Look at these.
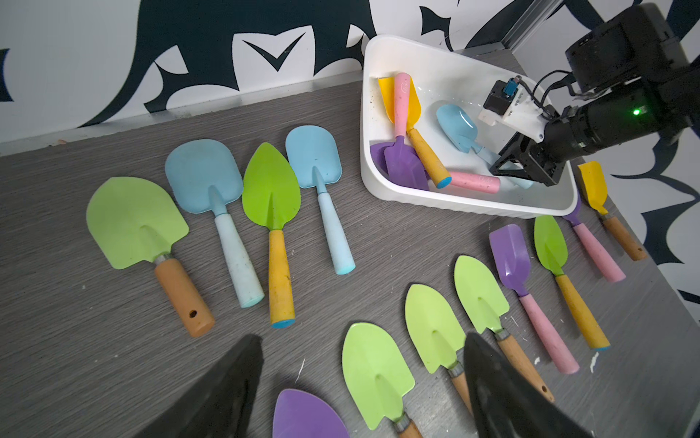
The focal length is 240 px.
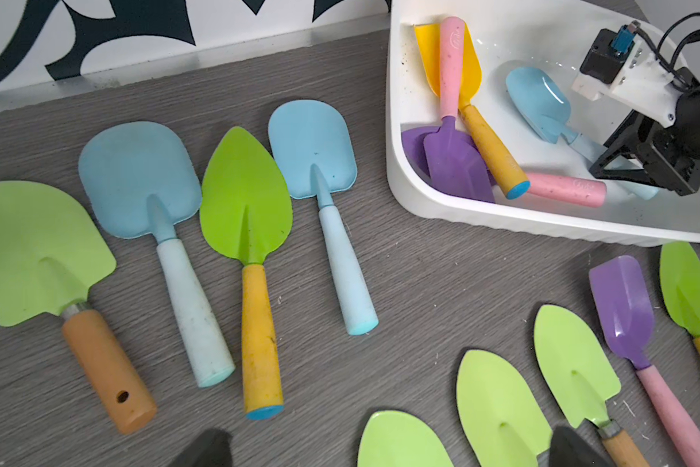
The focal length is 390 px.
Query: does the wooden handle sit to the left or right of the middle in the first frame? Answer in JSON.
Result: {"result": "left"}
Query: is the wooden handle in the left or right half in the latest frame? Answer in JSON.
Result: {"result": "left"}
